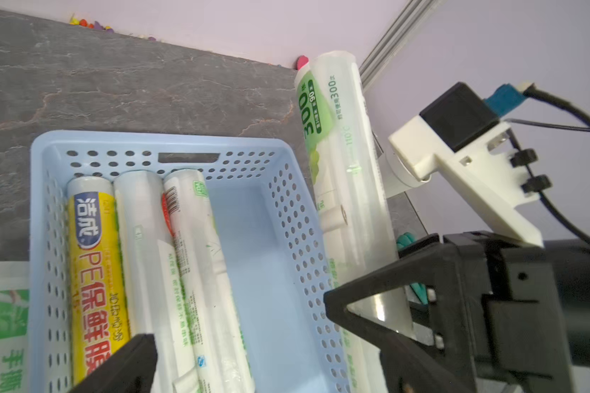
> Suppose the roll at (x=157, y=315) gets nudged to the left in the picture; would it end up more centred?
no
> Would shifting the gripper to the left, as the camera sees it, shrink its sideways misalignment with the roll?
yes
